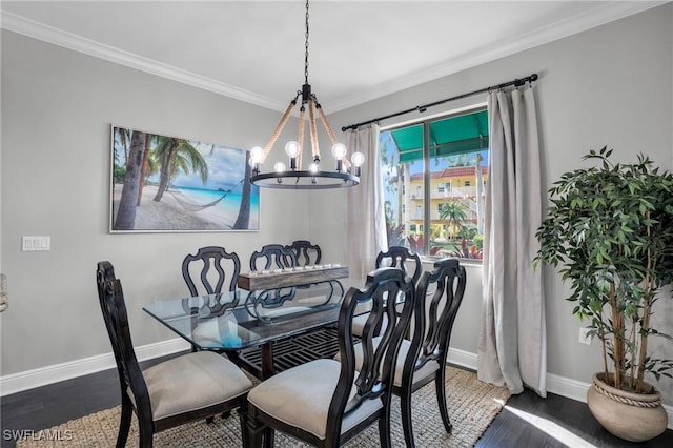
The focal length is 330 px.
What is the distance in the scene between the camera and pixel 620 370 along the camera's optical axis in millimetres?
2008

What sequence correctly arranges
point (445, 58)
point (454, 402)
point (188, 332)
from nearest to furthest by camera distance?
1. point (188, 332)
2. point (454, 402)
3. point (445, 58)

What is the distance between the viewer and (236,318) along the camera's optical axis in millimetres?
2031

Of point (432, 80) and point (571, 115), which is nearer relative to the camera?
point (571, 115)

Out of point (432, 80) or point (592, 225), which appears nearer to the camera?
point (592, 225)

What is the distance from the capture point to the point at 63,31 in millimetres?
2609

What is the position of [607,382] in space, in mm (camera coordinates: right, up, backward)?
(1705, -996, -2102)

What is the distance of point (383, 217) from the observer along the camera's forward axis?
367cm

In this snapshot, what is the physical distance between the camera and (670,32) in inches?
84.2

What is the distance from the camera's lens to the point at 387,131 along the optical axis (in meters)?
3.81

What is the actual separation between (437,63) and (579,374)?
282cm

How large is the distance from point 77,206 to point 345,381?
2.74 metres

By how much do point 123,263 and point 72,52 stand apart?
70.9 inches

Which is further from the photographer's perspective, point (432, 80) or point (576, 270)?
point (432, 80)

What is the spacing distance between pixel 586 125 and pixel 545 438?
6.98 ft

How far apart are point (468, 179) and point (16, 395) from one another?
161 inches

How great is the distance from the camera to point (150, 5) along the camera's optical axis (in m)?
2.31

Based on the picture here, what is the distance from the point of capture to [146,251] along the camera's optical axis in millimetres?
3133

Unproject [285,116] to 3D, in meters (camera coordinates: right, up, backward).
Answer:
(-0.33, 0.69, -2.15)

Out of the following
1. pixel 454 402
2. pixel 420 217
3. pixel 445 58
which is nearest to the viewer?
pixel 454 402

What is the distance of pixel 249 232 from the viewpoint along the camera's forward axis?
12.7 ft

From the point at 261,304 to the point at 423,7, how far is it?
2364 mm

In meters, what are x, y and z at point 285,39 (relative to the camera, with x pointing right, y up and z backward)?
(-0.41, 1.50, -2.71)
